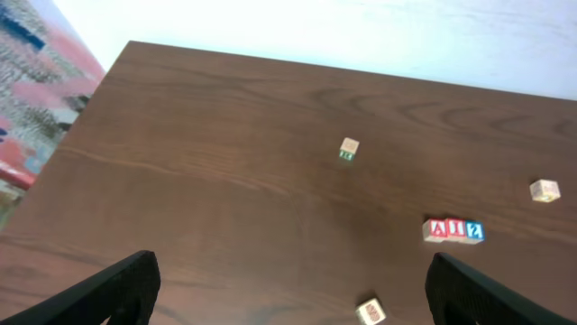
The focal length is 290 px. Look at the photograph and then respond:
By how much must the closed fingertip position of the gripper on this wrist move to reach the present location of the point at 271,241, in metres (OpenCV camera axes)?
(-0.033, 0.106, 0.429)

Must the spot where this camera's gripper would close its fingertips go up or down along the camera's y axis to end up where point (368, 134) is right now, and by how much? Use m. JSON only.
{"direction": "up", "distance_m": 0.096}

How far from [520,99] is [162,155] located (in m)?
0.812

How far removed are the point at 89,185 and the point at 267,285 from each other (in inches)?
16.11

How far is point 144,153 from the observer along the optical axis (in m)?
0.616

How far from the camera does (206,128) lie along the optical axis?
64.3cm

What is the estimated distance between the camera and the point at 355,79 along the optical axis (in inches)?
27.73

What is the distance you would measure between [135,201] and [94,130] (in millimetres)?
218

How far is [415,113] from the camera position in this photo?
2.145ft

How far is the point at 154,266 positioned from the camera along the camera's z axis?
0.312ft

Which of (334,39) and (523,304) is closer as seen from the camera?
(523,304)

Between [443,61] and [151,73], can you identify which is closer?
[443,61]

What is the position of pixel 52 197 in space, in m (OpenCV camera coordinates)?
(-0.470, 0.067, 0.571)

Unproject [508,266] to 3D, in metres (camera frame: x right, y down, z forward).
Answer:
(0.371, 0.177, 0.496)

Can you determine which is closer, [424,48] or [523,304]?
[523,304]

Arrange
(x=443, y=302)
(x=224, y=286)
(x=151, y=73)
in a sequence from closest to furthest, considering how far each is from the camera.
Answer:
(x=443, y=302) < (x=224, y=286) < (x=151, y=73)

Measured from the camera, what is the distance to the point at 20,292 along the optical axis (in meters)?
0.489

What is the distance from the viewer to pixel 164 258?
20.16 inches

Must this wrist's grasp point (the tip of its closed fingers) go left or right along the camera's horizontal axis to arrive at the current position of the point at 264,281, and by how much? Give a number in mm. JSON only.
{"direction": "left", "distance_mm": 44}

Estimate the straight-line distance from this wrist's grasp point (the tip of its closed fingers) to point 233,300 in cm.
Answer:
43.9

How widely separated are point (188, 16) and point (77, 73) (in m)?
0.486

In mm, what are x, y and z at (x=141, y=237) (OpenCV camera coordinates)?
(-272, 136, 530)

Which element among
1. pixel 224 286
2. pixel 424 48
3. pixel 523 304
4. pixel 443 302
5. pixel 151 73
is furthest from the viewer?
pixel 151 73

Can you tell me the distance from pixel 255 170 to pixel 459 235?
38.7cm

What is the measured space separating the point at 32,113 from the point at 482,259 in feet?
3.759

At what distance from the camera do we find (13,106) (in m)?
0.765

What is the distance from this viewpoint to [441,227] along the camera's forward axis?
50.2 centimetres
